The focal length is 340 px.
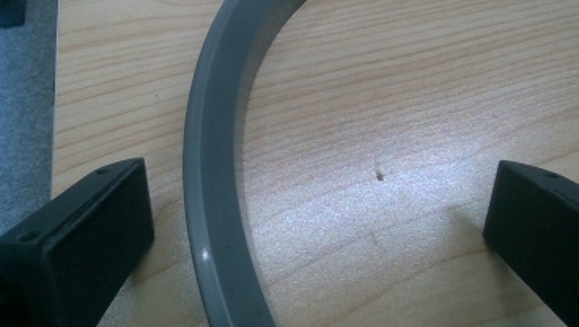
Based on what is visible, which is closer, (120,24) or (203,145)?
(203,145)

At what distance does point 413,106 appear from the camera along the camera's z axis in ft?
0.38

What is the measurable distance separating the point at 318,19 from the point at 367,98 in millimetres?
40

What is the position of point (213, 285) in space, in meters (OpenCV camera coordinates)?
(-0.016, 0.025, 0.070)

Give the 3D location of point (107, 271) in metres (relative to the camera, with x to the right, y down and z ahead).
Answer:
(-0.036, 0.021, 0.068)

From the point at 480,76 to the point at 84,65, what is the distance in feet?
0.47

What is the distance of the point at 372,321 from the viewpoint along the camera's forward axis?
0.09 metres

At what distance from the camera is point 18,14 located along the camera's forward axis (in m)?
0.90

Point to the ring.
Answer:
[214, 164]

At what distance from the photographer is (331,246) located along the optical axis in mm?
96

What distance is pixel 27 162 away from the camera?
0.76 m

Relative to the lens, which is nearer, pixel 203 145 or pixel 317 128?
pixel 203 145

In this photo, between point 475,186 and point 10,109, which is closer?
point 475,186

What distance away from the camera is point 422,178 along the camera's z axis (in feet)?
0.34

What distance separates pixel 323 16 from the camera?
0.13 meters

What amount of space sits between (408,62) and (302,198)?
65 mm

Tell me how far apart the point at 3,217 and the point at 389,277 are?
0.88 meters

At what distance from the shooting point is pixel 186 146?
0.08m
